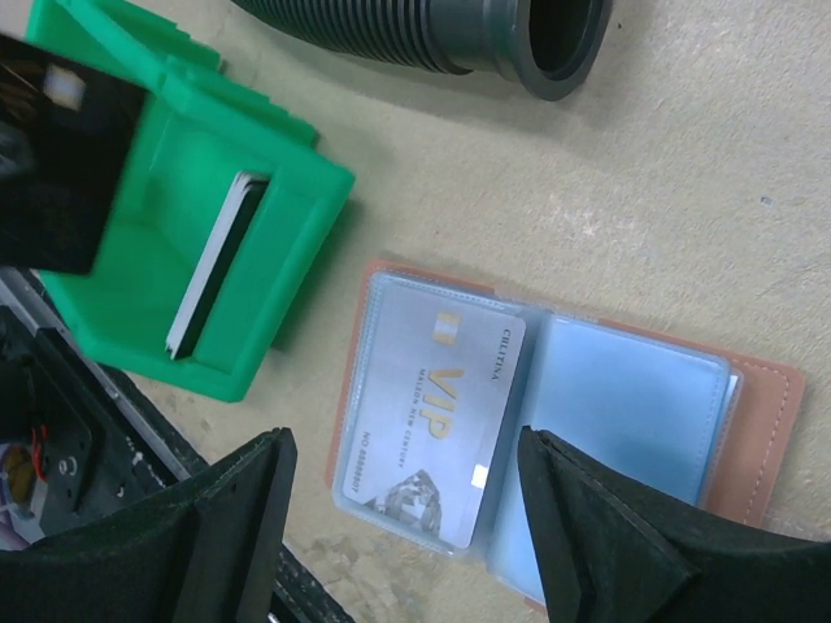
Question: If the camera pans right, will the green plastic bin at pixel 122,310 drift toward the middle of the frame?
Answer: No.

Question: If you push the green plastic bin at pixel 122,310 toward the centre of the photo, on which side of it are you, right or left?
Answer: Left.

